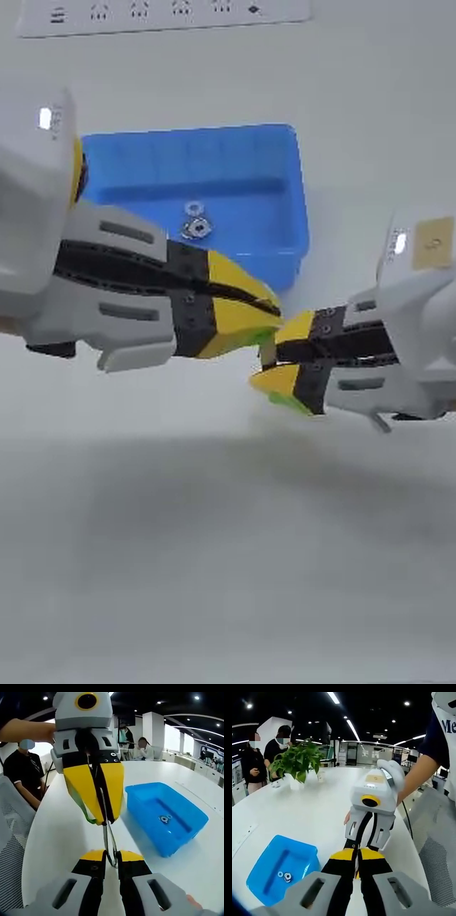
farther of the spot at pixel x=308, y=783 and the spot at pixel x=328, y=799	the spot at pixel x=308, y=783
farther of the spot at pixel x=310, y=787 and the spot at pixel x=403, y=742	the spot at pixel x=403, y=742
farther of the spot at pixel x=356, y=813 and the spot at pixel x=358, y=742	the spot at pixel x=358, y=742
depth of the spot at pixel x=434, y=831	7.7 in
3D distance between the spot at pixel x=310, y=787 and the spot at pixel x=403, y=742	237.0 in
